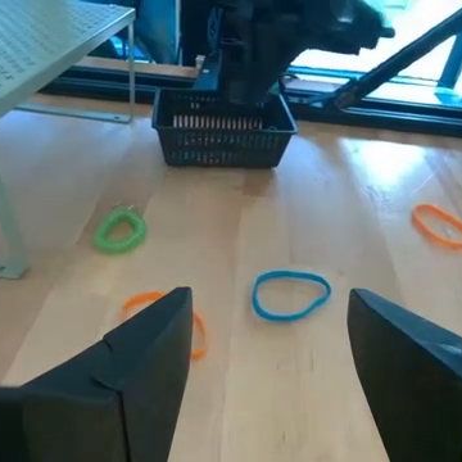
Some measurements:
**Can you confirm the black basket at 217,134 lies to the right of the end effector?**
no

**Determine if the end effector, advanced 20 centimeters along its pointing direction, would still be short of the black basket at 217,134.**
yes

